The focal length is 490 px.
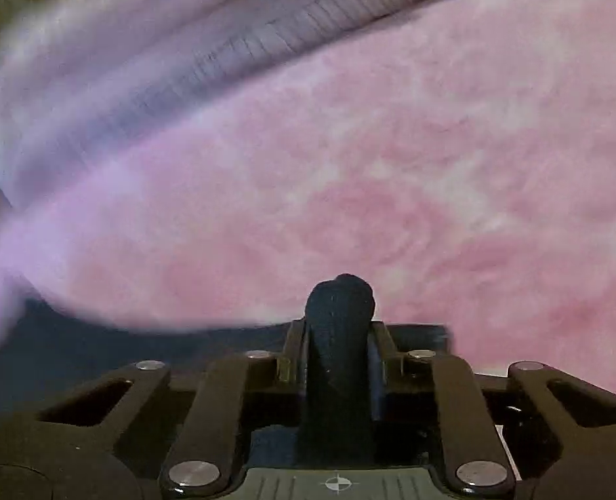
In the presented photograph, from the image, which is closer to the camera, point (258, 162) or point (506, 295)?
point (506, 295)

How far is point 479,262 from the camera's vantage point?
9.49 inches

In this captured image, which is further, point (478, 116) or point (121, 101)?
point (121, 101)

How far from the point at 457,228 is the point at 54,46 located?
0.727 metres

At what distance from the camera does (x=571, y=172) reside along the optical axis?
259mm

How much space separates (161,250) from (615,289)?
1.168 ft

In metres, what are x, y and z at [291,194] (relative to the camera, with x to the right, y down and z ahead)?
(-0.013, -0.045, 0.394)

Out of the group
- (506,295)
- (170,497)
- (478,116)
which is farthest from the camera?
(478,116)

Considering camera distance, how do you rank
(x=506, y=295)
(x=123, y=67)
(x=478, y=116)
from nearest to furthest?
(x=506, y=295) → (x=478, y=116) → (x=123, y=67)

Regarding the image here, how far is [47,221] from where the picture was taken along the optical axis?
0.654 metres

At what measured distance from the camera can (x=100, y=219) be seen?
1.797 ft

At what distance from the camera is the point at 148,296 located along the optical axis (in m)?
0.370

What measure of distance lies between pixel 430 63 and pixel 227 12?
13.41 inches

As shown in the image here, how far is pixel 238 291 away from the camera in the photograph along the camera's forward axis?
0.322 meters

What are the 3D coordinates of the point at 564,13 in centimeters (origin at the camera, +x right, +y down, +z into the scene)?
(27.7, -25.5, 43.0)

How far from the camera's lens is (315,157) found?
42.5cm

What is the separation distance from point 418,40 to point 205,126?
0.300 m

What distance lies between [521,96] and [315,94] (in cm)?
26.2

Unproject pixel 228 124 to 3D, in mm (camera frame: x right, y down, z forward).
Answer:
(-101, -157, 595)

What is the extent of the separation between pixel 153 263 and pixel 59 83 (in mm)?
502

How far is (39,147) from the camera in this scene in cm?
75.0

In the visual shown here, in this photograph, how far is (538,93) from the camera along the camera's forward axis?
0.342m

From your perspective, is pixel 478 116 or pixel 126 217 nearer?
pixel 478 116
